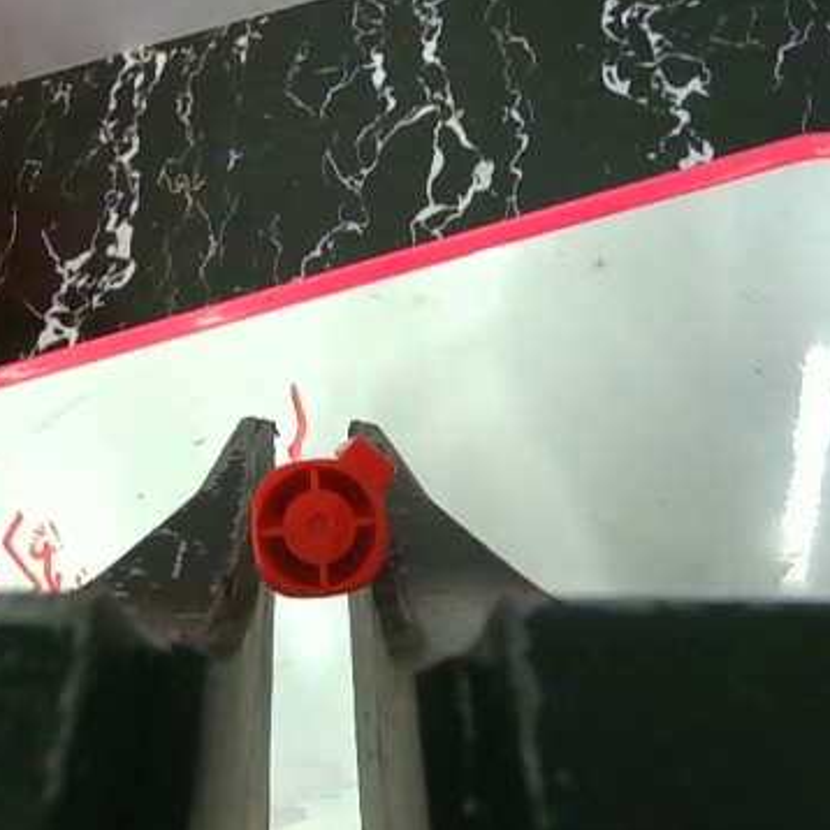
For the red marker near x=323, y=527, the width is 14mm.
Along the camera's viewing axis, the red marker near x=323, y=527 is 96mm out.
